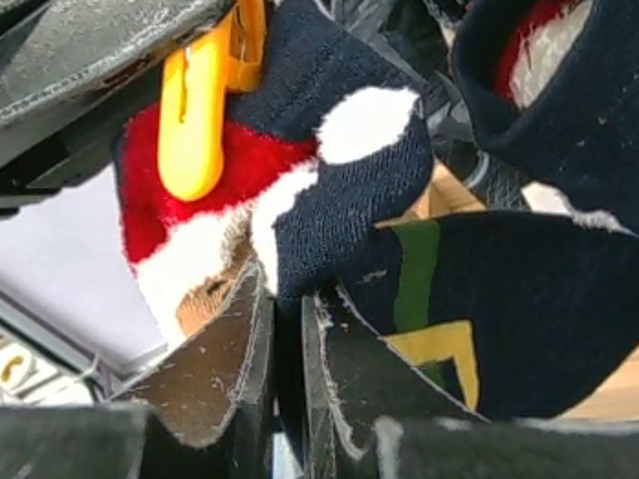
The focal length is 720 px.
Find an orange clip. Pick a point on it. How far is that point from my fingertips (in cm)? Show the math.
Where the fingertips would meet: at (293, 269), depth ≈ 14.9 cm
Orange clip: at (220, 64), depth ≈ 13.8 cm
Forward = object depth - fingertip depth = 13.8 - 14.9 = -1.1 cm
Right of the fingertips ≈ -1.4 cm
Down from the fingertips ≈ -4.1 cm
Total distance = sqrt(forward^2 + right^2 + down^2) = sqrt((-1.1)^2 + (-1.4)^2 + (-4.1)^2) = 4.5 cm
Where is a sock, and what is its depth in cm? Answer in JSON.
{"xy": [517, 308], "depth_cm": 16.2}
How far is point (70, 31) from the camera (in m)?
0.140
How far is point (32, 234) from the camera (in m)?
0.672
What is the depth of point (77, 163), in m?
0.171
